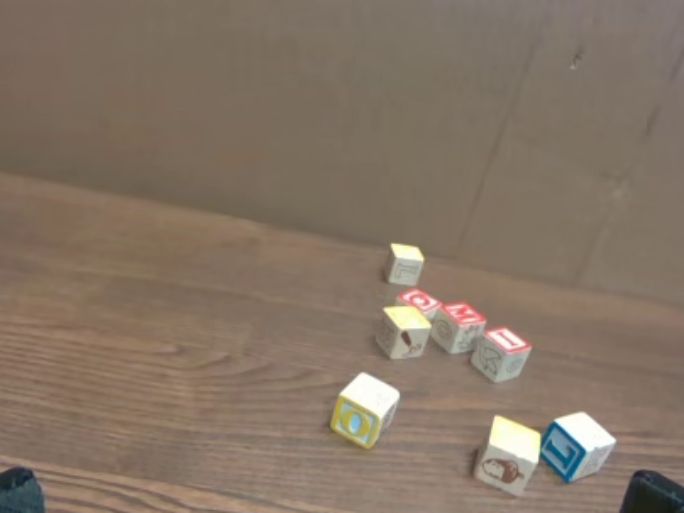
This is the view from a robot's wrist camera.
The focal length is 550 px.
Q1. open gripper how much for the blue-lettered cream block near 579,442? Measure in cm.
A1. Roughly 4.2 centimetres.

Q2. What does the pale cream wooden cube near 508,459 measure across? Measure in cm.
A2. Roughly 3.1 centimetres.

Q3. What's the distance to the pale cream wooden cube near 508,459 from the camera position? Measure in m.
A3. Roughly 0.324 metres.

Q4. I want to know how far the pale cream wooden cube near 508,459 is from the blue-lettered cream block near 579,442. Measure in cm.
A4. Roughly 5.4 centimetres.

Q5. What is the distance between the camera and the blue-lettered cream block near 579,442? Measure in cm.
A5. Roughly 34.1 centimetres.

